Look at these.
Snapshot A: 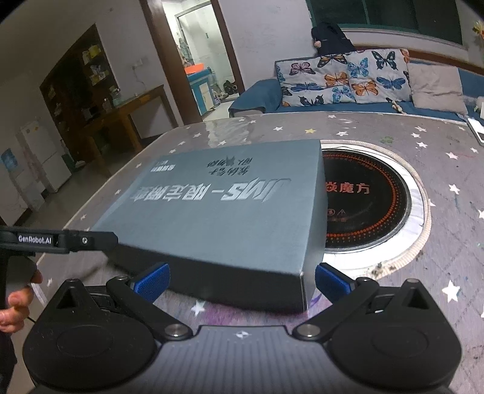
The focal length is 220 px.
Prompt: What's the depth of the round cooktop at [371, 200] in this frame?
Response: approx. 10.7 inches

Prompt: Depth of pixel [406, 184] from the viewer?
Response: approx. 10.8 inches

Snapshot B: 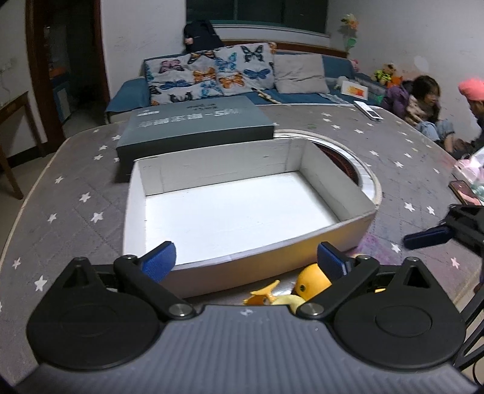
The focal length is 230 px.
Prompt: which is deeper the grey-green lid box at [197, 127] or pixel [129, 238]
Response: the grey-green lid box at [197, 127]

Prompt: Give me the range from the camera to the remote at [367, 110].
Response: approx. 27.3 inches

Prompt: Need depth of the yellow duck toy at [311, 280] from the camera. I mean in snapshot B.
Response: approx. 7.8 inches

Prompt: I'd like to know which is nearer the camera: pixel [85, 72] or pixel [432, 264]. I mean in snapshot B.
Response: pixel [432, 264]

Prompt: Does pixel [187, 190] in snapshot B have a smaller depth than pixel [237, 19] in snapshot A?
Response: yes

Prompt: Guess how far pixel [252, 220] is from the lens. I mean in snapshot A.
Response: approx. 7.5 inches

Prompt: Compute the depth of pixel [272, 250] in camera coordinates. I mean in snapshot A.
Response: approx. 6.4 inches

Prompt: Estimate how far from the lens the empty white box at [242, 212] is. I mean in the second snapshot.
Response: approx. 12.4 inches

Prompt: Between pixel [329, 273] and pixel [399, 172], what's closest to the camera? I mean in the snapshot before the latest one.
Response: pixel [329, 273]

